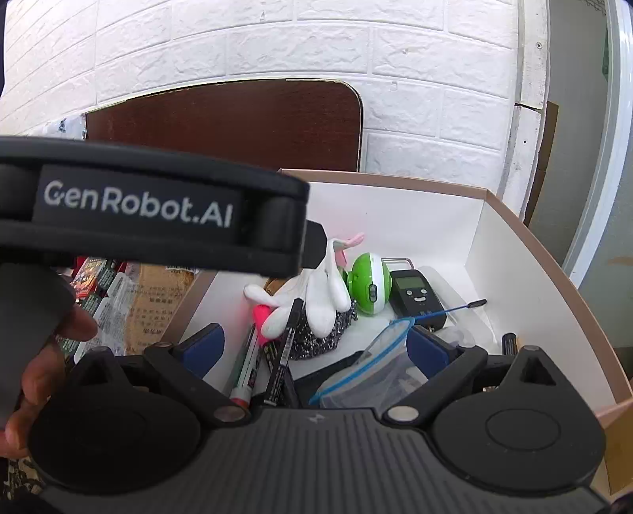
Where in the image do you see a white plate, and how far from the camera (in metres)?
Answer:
not in the image
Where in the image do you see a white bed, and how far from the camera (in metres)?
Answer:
can't see any white bed
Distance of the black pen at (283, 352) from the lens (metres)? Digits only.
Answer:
0.214
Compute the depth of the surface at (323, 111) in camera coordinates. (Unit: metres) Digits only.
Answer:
0.309
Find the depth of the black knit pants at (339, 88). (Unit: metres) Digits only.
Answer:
can't see any black knit pants
